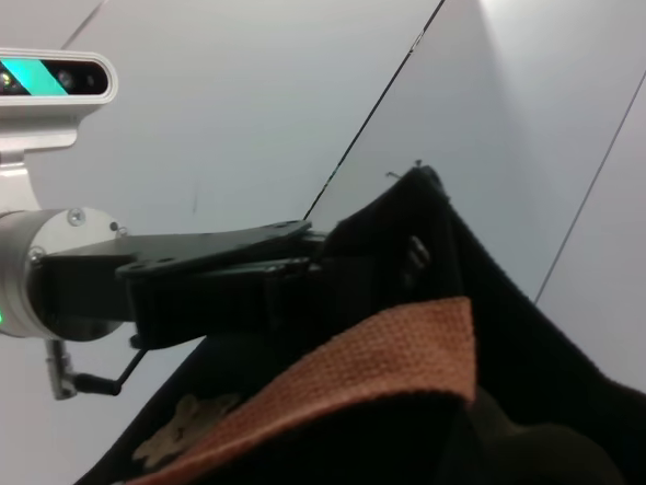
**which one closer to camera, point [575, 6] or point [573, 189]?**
Of point [575, 6] and point [573, 189], the camera is closer to point [573, 189].

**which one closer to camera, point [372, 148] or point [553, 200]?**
Of point [372, 148] and point [553, 200], the camera is closer to point [553, 200].

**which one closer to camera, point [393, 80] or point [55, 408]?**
Of point [393, 80] and point [55, 408], the camera is closer to point [55, 408].

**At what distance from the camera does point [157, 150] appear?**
Point [157, 150] sits 78.6 centimetres from the camera.

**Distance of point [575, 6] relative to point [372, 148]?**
In the real scene, point [372, 148] and point [575, 6] are separated by 31.5 centimetres, point to point.

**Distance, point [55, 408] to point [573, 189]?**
Going straight from point [55, 408] to point [573, 189] covers 63.1 centimetres.

